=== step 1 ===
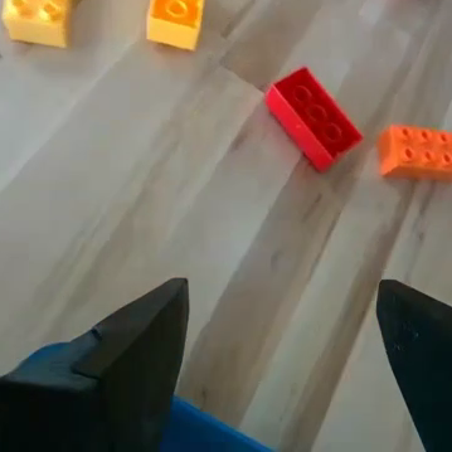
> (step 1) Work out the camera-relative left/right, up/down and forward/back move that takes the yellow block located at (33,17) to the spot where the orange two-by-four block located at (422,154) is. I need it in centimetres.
Right 24cm / down 7cm / forward 5cm
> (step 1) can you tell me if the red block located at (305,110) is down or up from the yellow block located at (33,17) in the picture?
Down
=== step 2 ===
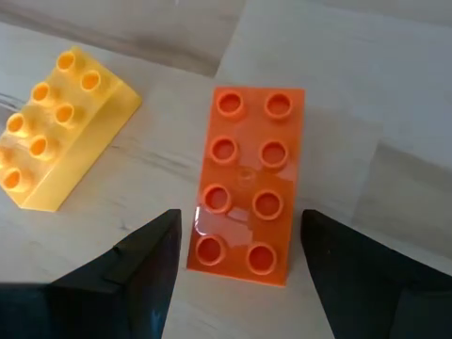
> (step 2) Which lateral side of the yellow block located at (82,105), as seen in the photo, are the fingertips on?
Right
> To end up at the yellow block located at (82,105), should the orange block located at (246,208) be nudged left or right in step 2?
Left
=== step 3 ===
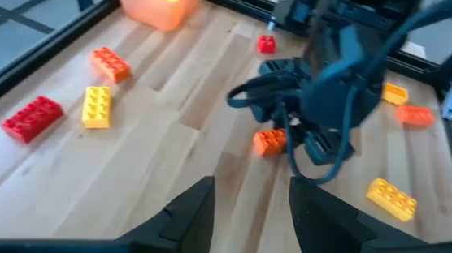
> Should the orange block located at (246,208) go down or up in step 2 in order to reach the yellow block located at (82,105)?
Up
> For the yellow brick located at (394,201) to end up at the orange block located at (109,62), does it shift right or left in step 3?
Left
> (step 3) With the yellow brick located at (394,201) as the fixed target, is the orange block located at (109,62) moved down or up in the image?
Down
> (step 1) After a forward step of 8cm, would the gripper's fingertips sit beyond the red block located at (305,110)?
No
